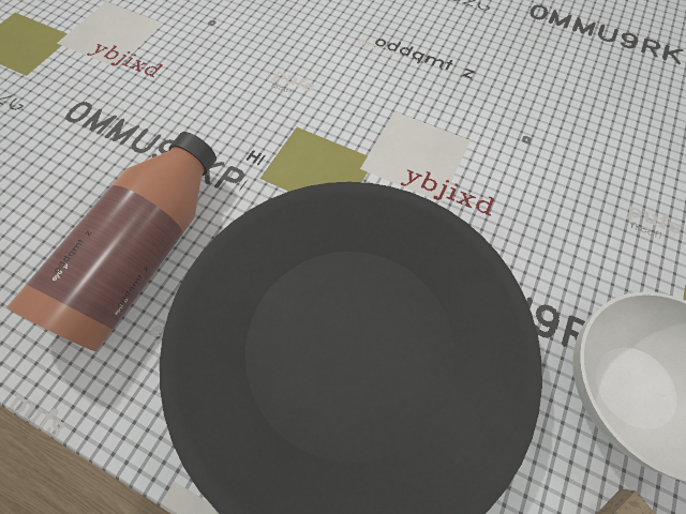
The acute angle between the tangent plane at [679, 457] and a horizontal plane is 44 deg.
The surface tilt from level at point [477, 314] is 27 deg.
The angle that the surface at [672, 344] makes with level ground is 37 deg.
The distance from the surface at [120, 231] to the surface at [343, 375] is 6 inches.
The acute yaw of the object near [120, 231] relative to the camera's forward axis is 23 deg.
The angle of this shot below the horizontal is 65 deg.
